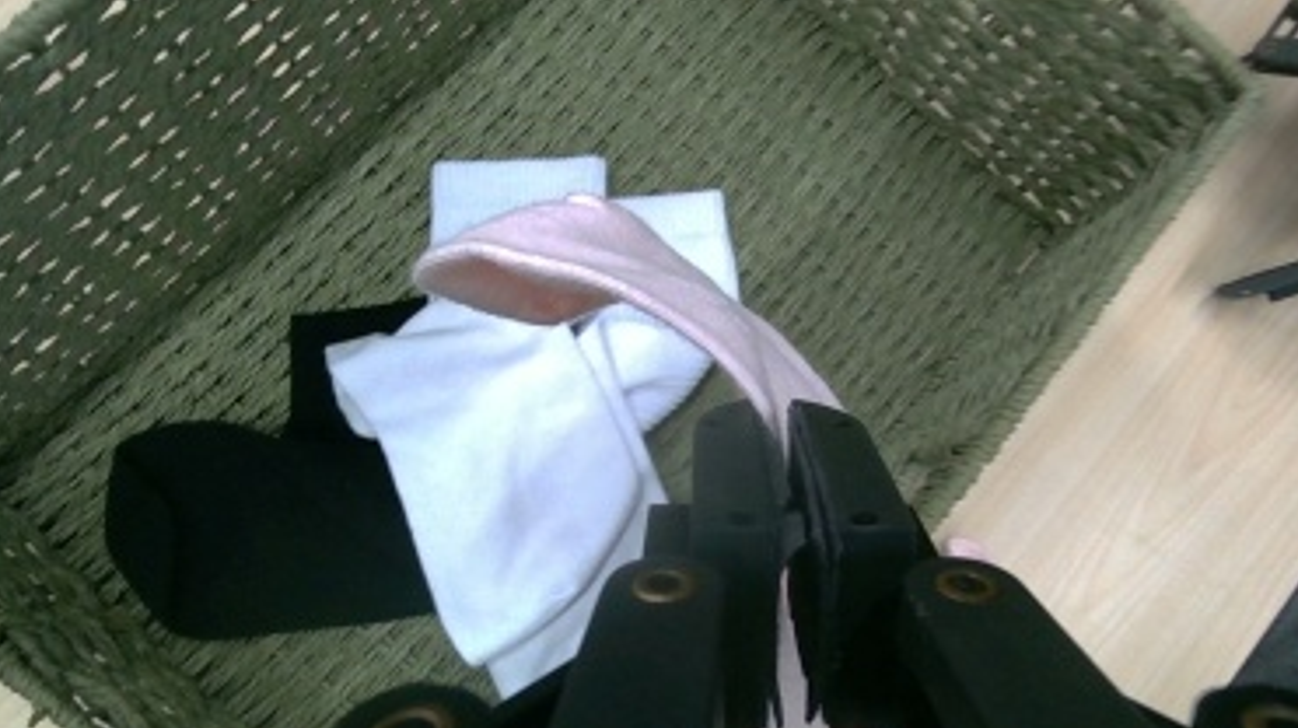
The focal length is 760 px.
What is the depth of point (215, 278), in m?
0.295
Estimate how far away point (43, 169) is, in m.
0.218
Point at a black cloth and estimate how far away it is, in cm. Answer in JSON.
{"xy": [260, 533], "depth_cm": 27.1}
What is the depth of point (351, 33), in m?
0.270
